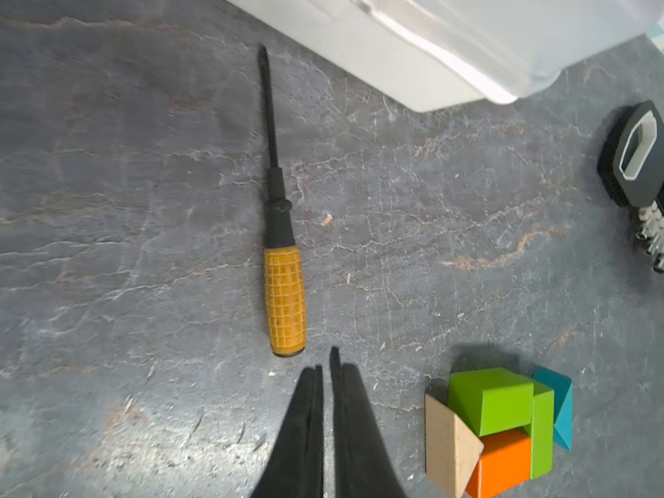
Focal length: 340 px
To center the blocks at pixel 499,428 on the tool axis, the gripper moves 13 cm right and 16 cm down.
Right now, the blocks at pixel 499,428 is 22 cm from the gripper tips.
